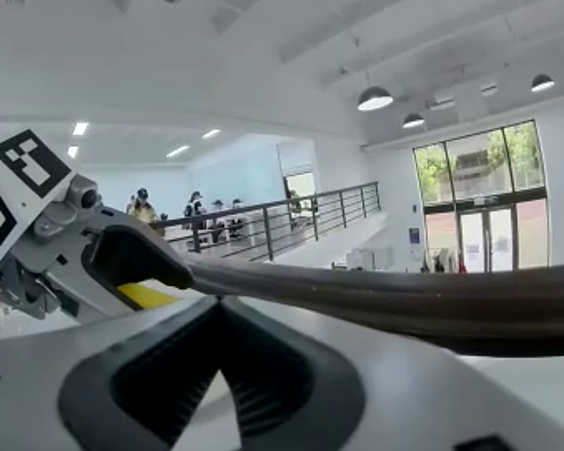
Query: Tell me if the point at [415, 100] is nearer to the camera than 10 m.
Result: yes
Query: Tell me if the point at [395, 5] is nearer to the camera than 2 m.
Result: no
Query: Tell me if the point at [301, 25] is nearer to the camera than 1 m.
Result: no
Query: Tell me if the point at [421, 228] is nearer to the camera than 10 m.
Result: yes
